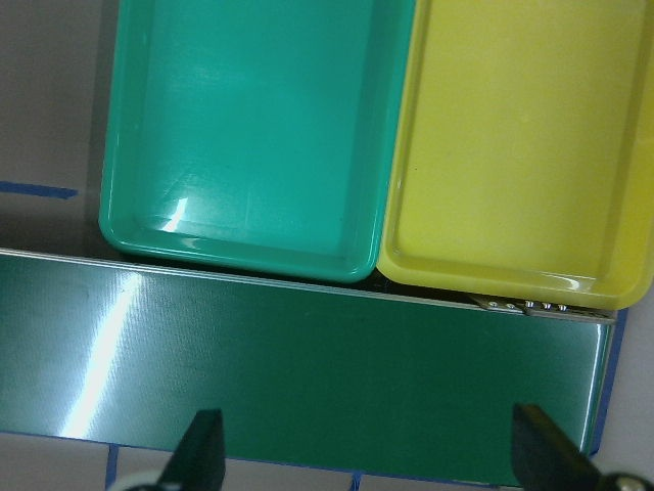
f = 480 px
### Estimate how far from the lens the spot at (157,67) is.
approximately 0.434m

### Estimate how far from the lens the spot at (225,299) is.
approximately 0.393m

### Estimate how far from the lens the spot at (327,451) is.
approximately 0.408m

### Estimate how far from the lens the spot at (288,125) is.
approximately 0.441m

### Estimate how far from the lens the spot at (463,27) is.
approximately 0.437m

### Estimate how far from the lens the spot at (278,131) is.
approximately 0.442m

